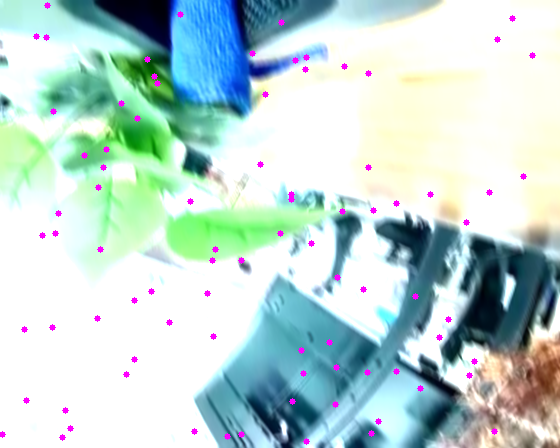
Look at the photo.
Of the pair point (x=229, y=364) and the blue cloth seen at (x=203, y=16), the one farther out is point (x=229, y=364).
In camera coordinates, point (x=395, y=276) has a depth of 2.96 m.
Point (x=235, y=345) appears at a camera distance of 0.83 m.
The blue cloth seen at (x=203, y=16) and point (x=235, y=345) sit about 0.96 m from each other.
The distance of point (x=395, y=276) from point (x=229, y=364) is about 2.73 m.
